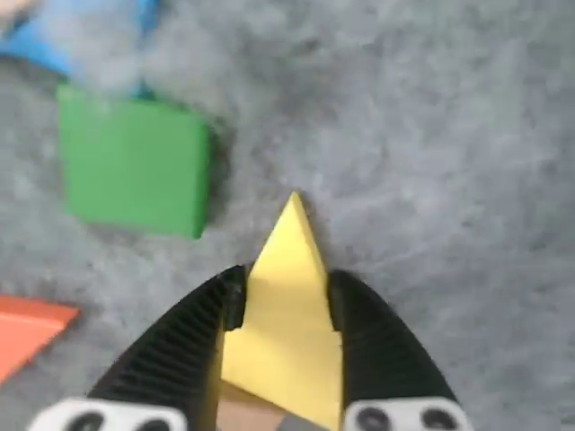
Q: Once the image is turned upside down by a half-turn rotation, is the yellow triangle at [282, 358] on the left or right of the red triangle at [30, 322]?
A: left
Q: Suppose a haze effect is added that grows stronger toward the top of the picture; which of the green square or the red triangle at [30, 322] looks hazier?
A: the green square
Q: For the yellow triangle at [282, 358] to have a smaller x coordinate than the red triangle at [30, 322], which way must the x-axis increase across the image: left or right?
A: left
